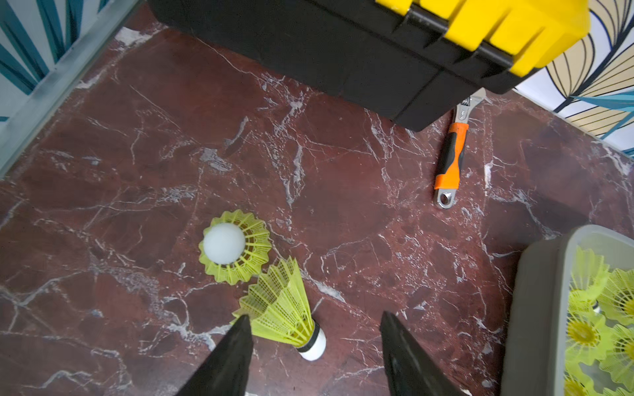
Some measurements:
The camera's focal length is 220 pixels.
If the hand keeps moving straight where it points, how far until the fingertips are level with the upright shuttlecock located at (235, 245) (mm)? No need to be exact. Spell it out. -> fifty-five millimetres
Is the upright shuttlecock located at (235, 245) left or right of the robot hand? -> left
